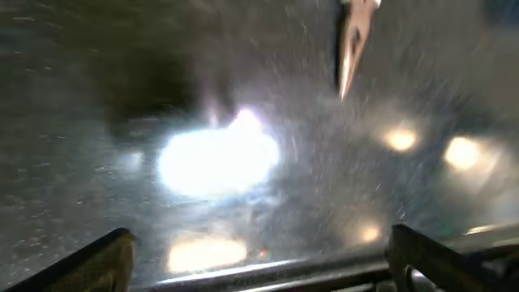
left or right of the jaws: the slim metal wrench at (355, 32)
right
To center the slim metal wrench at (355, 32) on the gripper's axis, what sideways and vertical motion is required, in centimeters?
right: 6.3 cm; up: 6.4 cm
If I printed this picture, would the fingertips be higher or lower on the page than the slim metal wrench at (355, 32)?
lower
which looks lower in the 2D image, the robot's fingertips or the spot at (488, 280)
the spot at (488, 280)
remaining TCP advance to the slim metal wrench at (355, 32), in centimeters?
~13.7 cm
